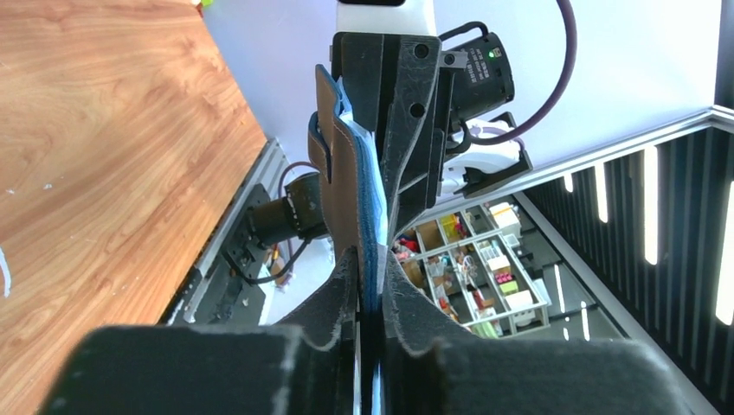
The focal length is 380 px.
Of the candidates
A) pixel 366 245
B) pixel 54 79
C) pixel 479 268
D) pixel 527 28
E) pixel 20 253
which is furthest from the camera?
pixel 479 268

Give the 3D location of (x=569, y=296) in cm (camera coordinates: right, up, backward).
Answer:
(235.1, -102.3, -447.6)

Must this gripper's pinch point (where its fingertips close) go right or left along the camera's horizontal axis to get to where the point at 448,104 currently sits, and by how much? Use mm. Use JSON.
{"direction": "right", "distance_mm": 48}

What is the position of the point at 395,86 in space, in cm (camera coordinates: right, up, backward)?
(1.1, 6.7, -20.0)

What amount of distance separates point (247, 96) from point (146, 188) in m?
0.45

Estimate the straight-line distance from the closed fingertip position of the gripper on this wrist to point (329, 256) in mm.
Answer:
760

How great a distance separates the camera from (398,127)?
194 millimetres

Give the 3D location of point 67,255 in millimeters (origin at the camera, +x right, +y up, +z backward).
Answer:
(-222, -32, -268)

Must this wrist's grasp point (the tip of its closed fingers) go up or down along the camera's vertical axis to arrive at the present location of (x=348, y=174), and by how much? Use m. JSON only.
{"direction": "up", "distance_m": 0.030}

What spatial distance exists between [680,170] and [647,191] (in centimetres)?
39.2

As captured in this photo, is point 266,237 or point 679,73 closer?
point 266,237

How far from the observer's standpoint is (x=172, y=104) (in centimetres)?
46.6

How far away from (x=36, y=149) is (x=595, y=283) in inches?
199.34

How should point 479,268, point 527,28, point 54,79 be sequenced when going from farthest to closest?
point 479,268 > point 527,28 > point 54,79

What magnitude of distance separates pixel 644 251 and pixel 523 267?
1.42 meters

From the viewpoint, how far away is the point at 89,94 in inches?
13.34

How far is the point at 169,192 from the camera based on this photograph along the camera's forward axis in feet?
1.32

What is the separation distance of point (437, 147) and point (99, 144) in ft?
1.00

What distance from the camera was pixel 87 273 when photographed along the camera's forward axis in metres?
0.28

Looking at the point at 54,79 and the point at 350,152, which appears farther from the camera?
the point at 54,79

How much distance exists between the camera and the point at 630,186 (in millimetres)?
3454

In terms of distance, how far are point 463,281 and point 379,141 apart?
15.459 feet

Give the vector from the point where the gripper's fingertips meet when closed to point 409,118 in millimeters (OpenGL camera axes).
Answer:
(20, 66, -47)

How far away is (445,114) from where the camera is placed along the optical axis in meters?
0.23

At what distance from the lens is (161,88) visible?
1.491 feet

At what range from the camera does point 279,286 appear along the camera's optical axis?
22.67 inches

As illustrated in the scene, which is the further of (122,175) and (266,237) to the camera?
(266,237)
